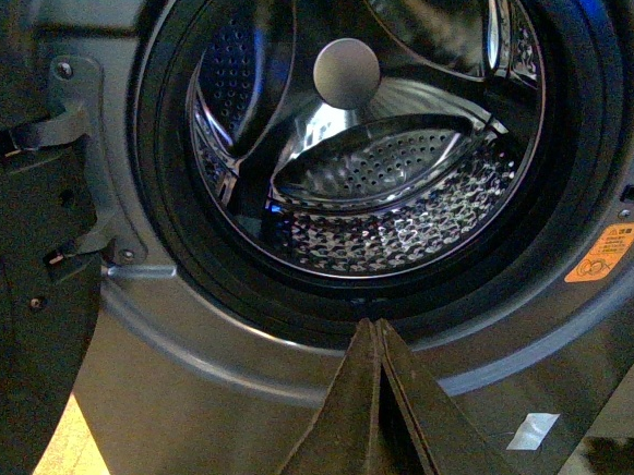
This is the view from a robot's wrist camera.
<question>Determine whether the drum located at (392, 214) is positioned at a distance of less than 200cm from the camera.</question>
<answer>Yep</answer>
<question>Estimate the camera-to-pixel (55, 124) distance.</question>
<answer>~27.1cm</answer>
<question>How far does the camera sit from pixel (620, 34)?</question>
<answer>~27.4cm</answer>
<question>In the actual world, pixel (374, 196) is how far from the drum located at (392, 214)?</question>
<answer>~4.8cm</answer>
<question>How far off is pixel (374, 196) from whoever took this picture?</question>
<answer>~80.5cm</answer>
